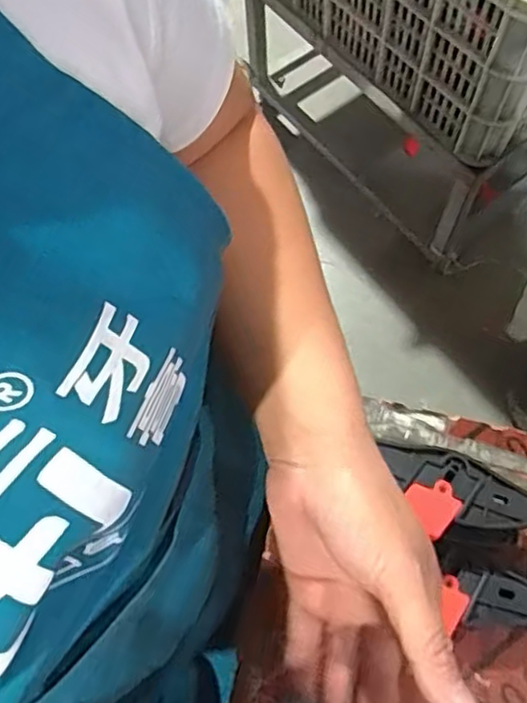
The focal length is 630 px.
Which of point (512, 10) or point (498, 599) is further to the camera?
point (512, 10)

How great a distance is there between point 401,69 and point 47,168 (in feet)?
2.958

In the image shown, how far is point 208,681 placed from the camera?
1.510ft

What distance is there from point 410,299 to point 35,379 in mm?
1167

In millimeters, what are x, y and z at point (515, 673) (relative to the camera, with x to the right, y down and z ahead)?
(154, 192, 415)

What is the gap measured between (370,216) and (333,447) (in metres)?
1.043

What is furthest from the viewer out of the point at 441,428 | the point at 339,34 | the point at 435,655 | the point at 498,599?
the point at 339,34

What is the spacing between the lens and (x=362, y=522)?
286mm

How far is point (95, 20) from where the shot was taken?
147 millimetres

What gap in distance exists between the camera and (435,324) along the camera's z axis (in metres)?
1.255

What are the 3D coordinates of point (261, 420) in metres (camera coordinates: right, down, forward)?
(-0.001, 0.032, 0.327)

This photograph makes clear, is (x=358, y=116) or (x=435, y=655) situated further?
(x=358, y=116)

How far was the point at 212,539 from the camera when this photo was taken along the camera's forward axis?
0.366 meters

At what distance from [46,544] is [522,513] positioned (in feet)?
1.003

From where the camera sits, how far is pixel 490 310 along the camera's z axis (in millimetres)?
1231

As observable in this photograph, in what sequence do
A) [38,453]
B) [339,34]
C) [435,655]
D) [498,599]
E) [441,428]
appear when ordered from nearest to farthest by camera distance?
[38,453] → [435,655] → [498,599] → [441,428] → [339,34]

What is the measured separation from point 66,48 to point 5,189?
0.132ft

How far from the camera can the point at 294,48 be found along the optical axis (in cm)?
124.1

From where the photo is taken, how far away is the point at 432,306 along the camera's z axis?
1260 millimetres

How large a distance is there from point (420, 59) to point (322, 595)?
0.787 m

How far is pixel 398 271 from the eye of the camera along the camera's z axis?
4.202 ft

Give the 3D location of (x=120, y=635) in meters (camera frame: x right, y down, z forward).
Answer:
(-0.066, 0.130, 0.323)
